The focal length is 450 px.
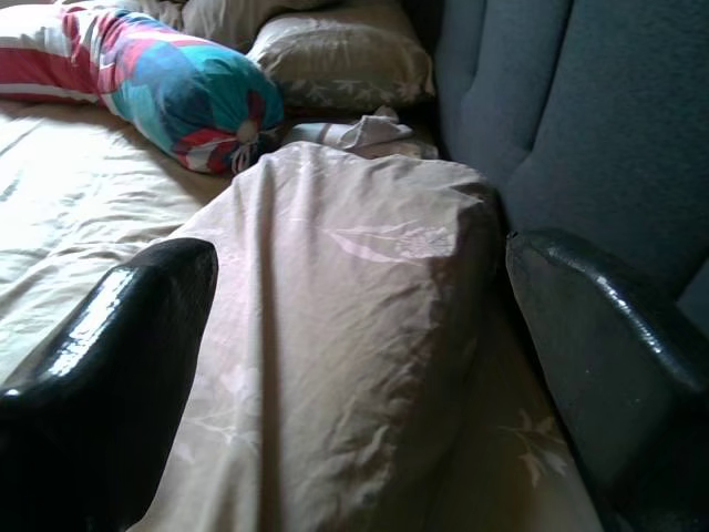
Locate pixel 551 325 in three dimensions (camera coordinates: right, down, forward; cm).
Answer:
(3.7, 1.2, 8.6)

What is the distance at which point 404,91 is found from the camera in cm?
89.0

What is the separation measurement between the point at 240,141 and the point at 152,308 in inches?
28.79

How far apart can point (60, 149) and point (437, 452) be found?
92.6 cm

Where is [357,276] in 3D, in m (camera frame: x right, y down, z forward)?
(0.000, 0.013, 0.424)

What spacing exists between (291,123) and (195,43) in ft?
0.73

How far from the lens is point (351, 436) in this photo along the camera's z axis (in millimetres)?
300

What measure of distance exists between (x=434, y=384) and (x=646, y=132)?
242 mm

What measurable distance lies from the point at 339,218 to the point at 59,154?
68.9cm

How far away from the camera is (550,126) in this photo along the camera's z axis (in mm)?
448

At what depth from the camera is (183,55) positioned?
723 millimetres

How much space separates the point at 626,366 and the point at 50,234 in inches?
31.98

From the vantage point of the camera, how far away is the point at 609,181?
0.35 m

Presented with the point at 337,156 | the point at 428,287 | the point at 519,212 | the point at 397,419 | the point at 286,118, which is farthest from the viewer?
the point at 286,118

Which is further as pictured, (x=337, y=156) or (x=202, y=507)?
(x=337, y=156)

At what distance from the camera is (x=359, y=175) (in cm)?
57.6

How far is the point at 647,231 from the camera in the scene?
31.5cm

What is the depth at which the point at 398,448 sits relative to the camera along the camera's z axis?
0.31m

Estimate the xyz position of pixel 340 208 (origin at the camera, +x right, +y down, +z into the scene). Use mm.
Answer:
(-19, -62, 523)

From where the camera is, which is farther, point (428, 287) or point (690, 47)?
point (428, 287)

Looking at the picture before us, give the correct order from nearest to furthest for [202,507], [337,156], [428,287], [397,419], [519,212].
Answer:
[202,507] → [397,419] → [428,287] → [519,212] → [337,156]

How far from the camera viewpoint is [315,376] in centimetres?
33.2
